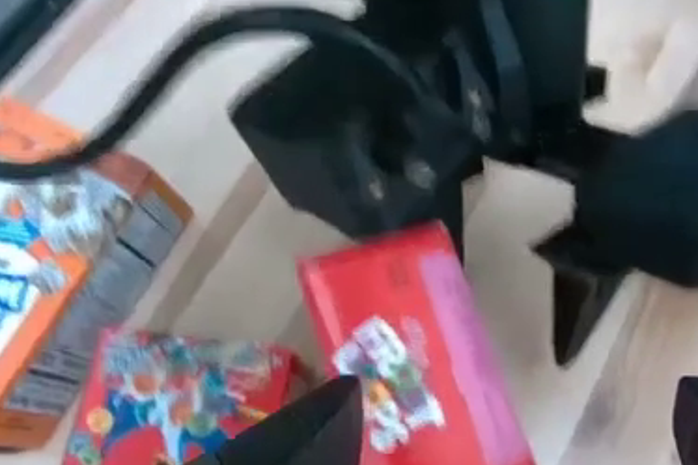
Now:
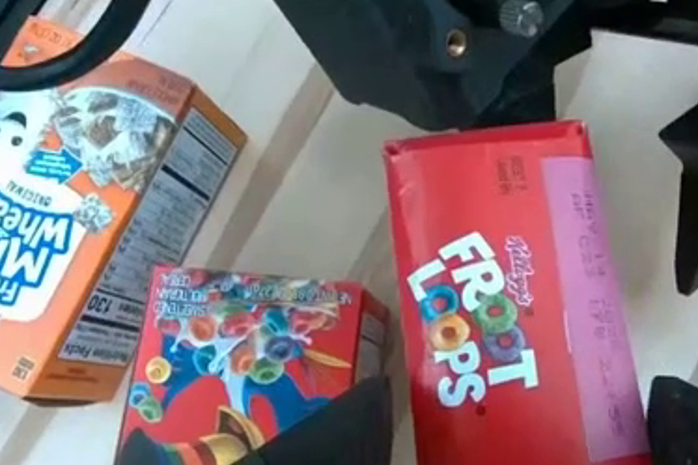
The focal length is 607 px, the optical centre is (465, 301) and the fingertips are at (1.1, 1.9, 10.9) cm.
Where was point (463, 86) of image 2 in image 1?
[382, 215]
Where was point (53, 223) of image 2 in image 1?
[8, 284]
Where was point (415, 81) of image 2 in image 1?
[349, 212]
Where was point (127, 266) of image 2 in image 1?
[75, 324]
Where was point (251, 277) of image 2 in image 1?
[193, 340]
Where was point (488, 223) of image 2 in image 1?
[387, 309]
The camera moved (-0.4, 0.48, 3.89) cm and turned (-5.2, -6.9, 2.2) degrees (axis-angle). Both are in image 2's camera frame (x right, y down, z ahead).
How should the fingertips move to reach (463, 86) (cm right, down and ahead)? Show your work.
Same point in image 1: (382, 215)
Lens distortion: small
Corrected for the turn = (382, 215) rotated by (5.2, 6.9, -2.2) degrees = (451, 161)
Shift in y = 161 - 86 = 75 px
Pixels from centre = 161 - 301 = -140 px
Depth = (focal length · move down - pixels from centre · move ahead) / shift = (607 · 0.48 - (-140) · 3.89) / 75 = (291.36 - (-544.6)) / 75 = 835.96 / 75 = 11.1 cm
Right of the camera = (x - centre x) · depth / focal length = (463 - 465) · 11.1 / 607 = 0.0 cm
Down from the camera = (y - centre y) · depth / focal length = (86 - 301) · 11.1 / 607 = -3.9 cm
Offset = (right, down, depth) - fingertips = (0.0, -3.9, 11.1) - (1.1, 1.9, 10.9) = (-1.1, -5.8, 0.2) cm
If I closed now, would that point be between the fingertips? no
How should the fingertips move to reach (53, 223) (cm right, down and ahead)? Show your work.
Same point in image 1: (8, 284)
Lens distortion: small
Corrected for the turn = (8, 284) rotated by (5.2, 6.9, -2.2) degrees = (110, 247)
Shift in x = 110 - 53 = 57 px
Pixels from centre = 110 - 465 = -355 px
Depth = (focal length · move right - pixels from centre · move ahead) / shift = (607 · (-0.4) - (-355) · 3.89) / 57 = (-242.8 - (-1380.95)) / 57 = 1138.15 / 57 = 20.0 cm
Right of the camera ≈ -13.8 cm
Down from the camera ≈ -2.6 cm
Offset = (right, down, depth) - fingertips = (-13.8, -2.6, 20.0) - (1.1, 1.9, 10.9) = (-14.9, -4.5, 9.1) cm
If I closed now, would that point be between the fingertips? no
